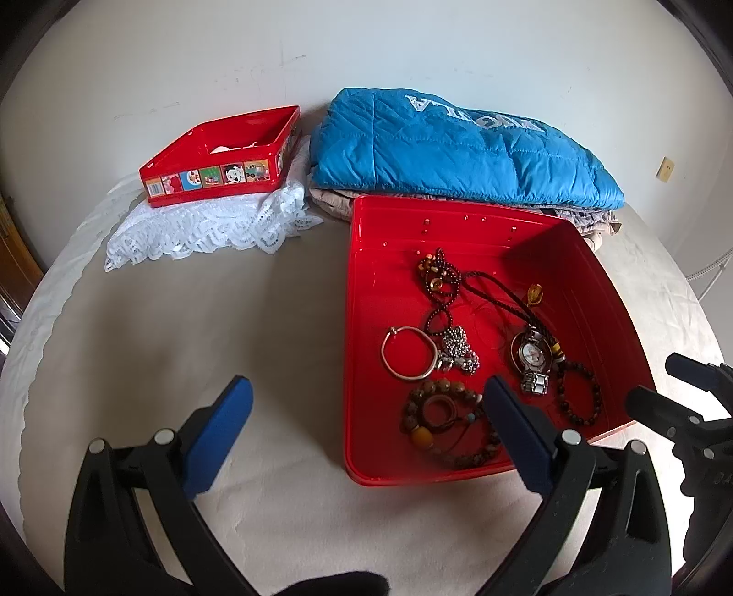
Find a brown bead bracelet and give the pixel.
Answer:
(447,420)

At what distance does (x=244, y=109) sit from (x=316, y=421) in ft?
1.890

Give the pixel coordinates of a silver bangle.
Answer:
(408,352)

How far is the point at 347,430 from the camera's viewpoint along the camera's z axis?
0.411 ft

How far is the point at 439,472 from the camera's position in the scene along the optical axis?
16.6cm

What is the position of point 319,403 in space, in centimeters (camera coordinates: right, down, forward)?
(-3.6, 7.5, 19.7)

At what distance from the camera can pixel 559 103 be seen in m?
0.403

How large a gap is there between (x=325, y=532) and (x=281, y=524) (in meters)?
0.030

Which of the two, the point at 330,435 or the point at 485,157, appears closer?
the point at 330,435

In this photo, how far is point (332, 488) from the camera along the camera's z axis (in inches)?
6.24

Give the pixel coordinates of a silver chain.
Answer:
(458, 351)

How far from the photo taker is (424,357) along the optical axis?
22.5 centimetres

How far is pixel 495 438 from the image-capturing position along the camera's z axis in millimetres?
177

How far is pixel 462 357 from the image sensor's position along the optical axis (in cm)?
22.1

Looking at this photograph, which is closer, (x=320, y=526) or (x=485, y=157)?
(x=320, y=526)

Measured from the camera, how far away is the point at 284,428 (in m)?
0.183

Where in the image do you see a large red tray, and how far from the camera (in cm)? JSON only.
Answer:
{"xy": [367, 321], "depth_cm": 24.4}

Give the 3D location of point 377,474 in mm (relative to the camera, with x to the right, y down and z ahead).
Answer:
(6, 116, 165)

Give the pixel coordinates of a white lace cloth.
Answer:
[206,229]

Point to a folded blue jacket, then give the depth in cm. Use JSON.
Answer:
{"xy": [458, 147], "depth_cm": 28.3}

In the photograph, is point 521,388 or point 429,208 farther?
point 429,208

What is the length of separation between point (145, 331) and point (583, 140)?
0.915 m
